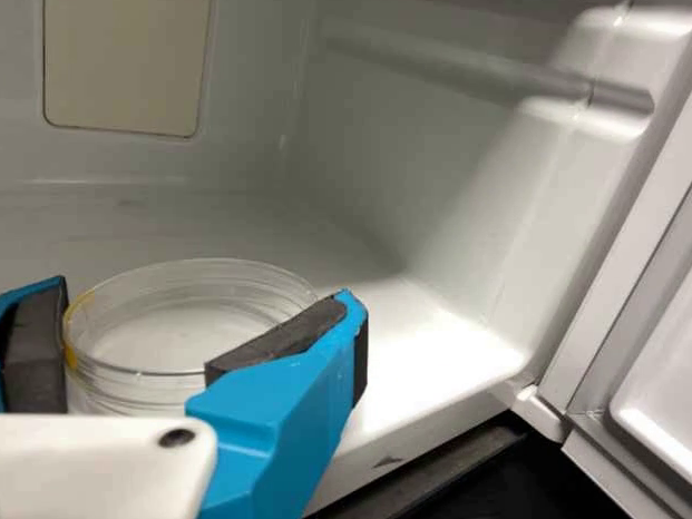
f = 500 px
**Question:** what's the real distance the white floor at [445, 327] to point [474, 129]
Reply in plain English.
**Answer:** Measured in 3D, the distance from the white floor at [445, 327] to point [474, 129] is 12.8 cm.

**Question:** How far from point [459, 275] is point [323, 28]? Reply in plain English.
**Answer:** Between point [323, 28] and point [459, 275], the distance is 24.5 cm.

